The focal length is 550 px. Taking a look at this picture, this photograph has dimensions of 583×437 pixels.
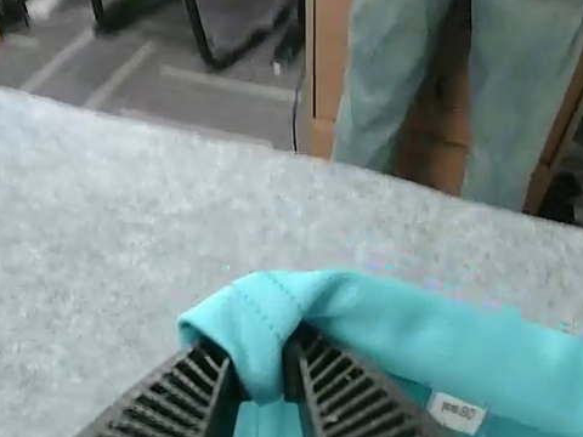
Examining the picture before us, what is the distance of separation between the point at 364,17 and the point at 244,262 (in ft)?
2.031

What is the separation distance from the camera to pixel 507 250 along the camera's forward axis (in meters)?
0.342

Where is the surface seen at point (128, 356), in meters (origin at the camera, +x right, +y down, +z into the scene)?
(-0.090, 0.076, 0.304)

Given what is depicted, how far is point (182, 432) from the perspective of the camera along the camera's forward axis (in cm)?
8.9

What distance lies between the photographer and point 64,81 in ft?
5.874

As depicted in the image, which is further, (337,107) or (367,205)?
(337,107)

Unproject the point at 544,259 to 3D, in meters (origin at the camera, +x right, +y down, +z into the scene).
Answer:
(0.154, 0.025, 0.338)

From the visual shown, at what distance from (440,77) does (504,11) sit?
9.81 inches

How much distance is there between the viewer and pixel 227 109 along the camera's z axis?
5.488 ft

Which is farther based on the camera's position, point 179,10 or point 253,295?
point 179,10

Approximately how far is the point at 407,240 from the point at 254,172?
118mm

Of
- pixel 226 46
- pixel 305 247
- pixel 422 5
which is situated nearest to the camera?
pixel 305 247

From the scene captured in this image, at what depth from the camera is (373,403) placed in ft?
0.309

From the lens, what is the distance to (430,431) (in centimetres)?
8.6

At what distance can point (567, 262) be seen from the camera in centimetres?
33.5

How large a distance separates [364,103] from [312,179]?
0.578m

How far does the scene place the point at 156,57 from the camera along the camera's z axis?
6.085 ft
